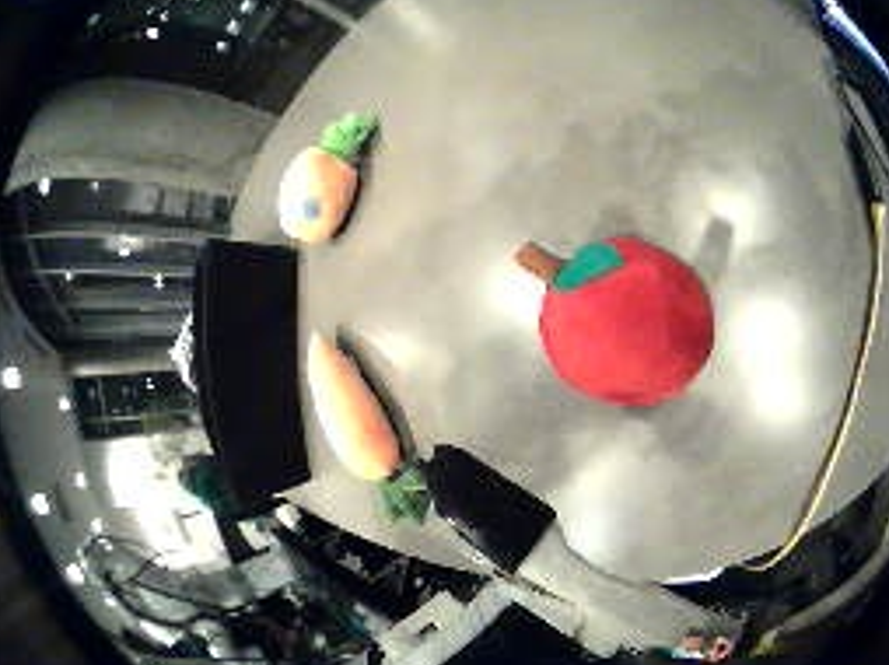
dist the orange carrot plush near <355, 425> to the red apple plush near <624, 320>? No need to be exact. Just about 22 cm.
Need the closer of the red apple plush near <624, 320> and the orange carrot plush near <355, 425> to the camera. That's the red apple plush.
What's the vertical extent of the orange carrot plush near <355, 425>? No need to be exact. Its top is 5 cm up.
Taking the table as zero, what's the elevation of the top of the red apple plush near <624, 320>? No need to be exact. It reaches 7 cm.
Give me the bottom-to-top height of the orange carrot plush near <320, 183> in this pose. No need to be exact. I'd say 8 cm.
